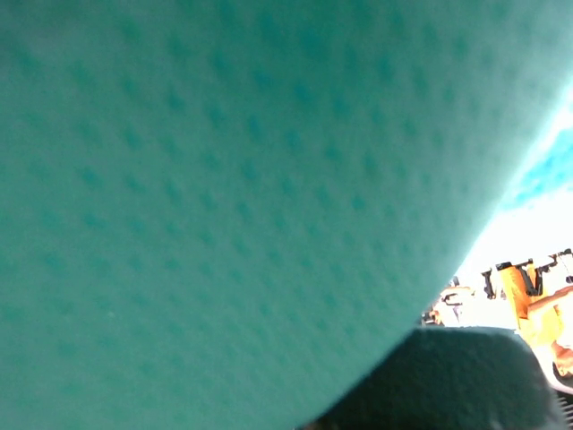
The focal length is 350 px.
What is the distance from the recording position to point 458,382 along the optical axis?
0.096ft

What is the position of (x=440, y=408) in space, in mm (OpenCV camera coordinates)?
(13, 15, 28)

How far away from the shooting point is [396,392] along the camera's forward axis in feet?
0.095

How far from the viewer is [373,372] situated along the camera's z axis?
0.030 metres

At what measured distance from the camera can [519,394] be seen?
29mm

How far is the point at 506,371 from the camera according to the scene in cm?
3.0

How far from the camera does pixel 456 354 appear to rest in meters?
0.031

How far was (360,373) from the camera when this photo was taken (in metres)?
0.030

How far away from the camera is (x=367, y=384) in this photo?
30mm

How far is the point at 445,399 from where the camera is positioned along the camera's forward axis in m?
0.029
